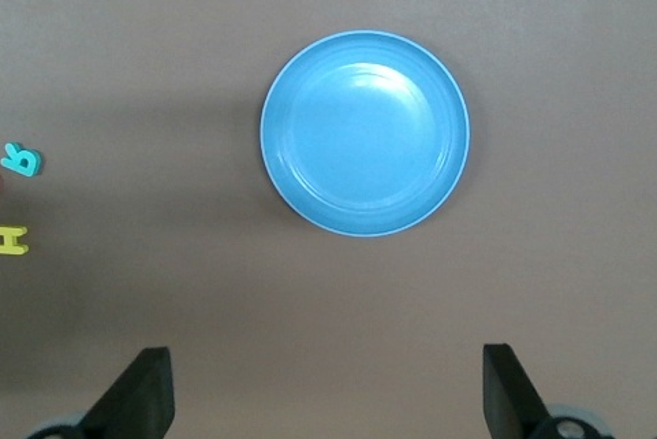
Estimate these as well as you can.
In camera coordinates, the blue plate seen at 365,134 has a depth of 51.7 cm.
The blue plate seen at 365,134 measures 19.8 cm across.
